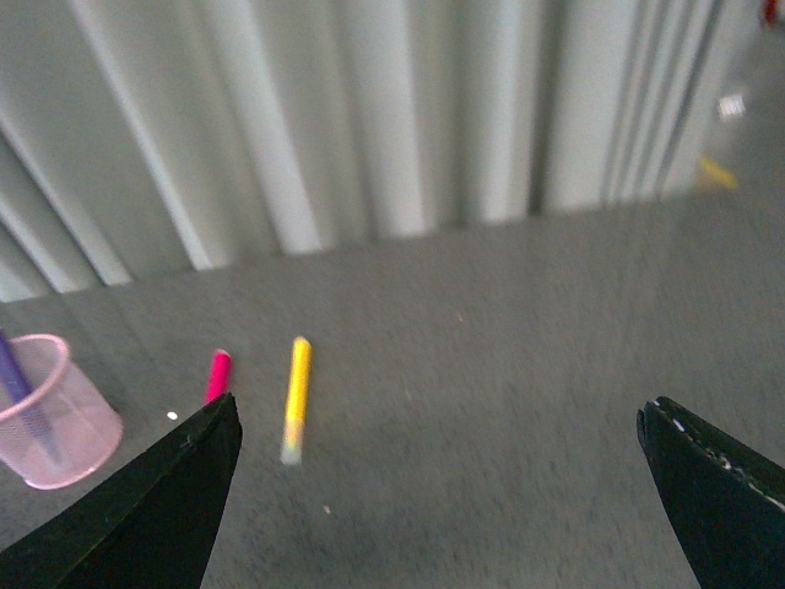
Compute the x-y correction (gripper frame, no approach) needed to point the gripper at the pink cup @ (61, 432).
Left: 0.261 metres and down: 0.202 metres.
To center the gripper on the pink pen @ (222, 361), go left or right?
Left.
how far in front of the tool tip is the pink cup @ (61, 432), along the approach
0.192 metres.
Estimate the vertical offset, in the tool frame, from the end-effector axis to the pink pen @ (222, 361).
Down: 0.225 metres.
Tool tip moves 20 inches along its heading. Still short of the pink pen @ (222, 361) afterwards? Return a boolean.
False
